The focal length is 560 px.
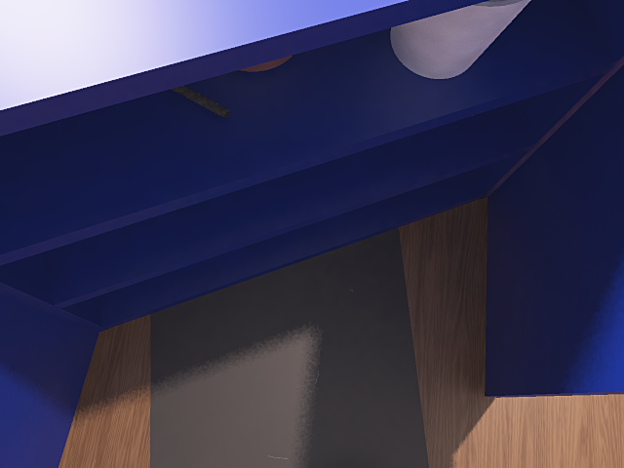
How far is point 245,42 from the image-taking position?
0.23 meters

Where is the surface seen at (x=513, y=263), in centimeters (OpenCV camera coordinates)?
(21.0, 3.1, 57.7)

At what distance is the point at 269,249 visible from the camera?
633mm

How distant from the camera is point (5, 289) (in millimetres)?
392

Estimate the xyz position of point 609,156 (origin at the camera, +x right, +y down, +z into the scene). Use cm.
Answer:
(22.5, -5.8, 41.6)

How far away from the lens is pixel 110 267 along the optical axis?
47.8 cm

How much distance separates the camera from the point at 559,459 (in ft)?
1.97

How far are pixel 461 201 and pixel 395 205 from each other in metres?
0.08

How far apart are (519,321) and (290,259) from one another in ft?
0.82

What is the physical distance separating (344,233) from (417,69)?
28.3cm

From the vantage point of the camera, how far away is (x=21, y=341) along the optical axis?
43.8 cm

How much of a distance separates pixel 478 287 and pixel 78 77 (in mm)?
531

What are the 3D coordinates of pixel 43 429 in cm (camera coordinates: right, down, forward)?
(-24.3, 17.7, 51.3)

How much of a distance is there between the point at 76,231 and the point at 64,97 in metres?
0.14

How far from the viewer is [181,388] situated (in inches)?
23.61

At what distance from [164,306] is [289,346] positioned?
0.468ft

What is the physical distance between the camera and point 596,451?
0.60 metres

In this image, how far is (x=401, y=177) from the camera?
51.8 centimetres
